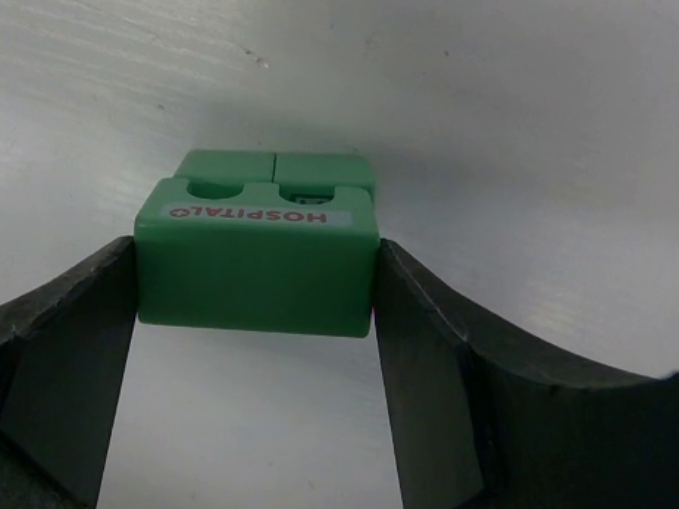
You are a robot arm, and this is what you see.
Query: the green rectangular wooden block, width
Tell me briefly.
Result: The green rectangular wooden block measures 5.9 cm across.
Query: Along the viewing direction, how far away is the green rectangular wooden block? Tell me briefly.
Result: The range from the camera to the green rectangular wooden block is 14.0 cm.
